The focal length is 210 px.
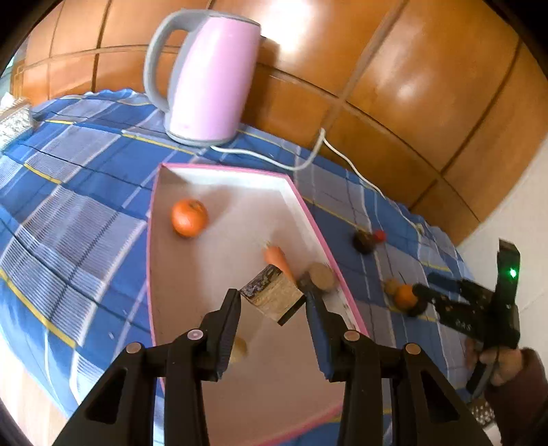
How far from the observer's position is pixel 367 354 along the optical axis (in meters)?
0.061

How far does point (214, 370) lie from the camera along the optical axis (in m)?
0.060

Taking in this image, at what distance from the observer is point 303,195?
35.1 cm

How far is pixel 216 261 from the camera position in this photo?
20.8cm

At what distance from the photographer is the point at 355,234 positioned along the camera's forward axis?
33.2 centimetres

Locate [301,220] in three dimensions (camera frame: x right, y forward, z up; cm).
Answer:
(3.9, 27.7, 2.4)

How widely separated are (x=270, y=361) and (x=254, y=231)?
14.9cm

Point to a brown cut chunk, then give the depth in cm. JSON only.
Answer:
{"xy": [272, 296], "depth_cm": 11.2}

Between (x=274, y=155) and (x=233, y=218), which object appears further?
(x=274, y=155)

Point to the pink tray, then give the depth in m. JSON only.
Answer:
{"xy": [310, 220], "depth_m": 0.266}

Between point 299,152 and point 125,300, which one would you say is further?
point 299,152

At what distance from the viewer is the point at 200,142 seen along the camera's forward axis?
321mm

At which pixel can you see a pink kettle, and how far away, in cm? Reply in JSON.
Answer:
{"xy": [212, 79], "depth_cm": 24.4}

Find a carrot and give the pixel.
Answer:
(277,259)

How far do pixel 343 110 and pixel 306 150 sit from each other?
0.470 feet

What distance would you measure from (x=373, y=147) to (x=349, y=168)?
93 millimetres

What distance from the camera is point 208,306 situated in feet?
0.578

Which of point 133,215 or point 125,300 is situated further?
point 133,215

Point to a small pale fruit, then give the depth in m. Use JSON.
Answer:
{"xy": [237, 350], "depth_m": 0.142}

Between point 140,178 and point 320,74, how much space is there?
43.0cm

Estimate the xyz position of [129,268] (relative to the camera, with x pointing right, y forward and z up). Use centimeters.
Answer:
(-13.6, 16.6, -2.8)

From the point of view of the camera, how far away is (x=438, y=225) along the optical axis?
605 millimetres

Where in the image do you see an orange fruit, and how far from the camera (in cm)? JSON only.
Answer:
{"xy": [189, 217], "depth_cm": 19.2}
